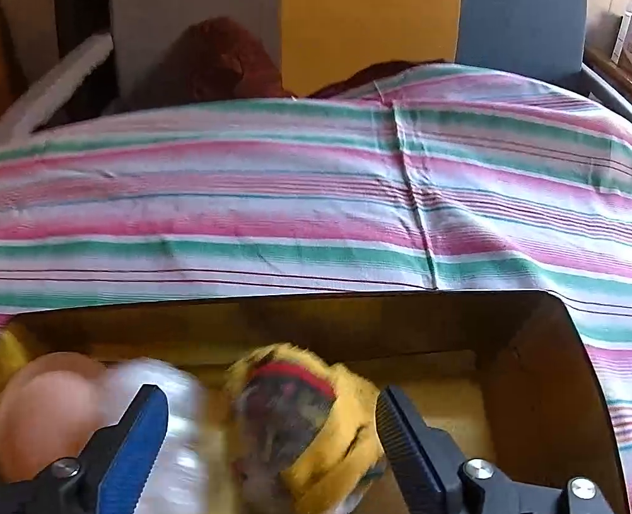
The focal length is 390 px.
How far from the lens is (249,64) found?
0.645 m

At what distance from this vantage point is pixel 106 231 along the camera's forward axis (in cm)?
24.6

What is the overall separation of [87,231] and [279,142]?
16.8cm

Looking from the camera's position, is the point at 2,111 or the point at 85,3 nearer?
the point at 85,3

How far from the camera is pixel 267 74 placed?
2.177 ft

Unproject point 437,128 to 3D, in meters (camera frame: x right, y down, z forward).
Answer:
(0.117, -0.121, 0.342)

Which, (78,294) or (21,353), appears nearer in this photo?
(21,353)

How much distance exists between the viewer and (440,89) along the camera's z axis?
0.374 meters

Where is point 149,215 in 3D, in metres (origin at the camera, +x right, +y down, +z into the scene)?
(-0.117, -0.031, 0.257)

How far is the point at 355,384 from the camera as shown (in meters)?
0.143

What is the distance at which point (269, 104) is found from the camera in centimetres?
35.0

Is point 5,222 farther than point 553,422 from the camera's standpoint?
Yes

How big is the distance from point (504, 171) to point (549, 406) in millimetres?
228

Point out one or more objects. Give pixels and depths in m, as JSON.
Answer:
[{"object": "pale pink rounded ball", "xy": [46, 414], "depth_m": 0.119}]

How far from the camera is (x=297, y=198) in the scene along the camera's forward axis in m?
0.272

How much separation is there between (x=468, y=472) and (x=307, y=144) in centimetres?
28.3

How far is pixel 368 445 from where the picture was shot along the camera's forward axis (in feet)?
0.401

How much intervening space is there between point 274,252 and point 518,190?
0.221m
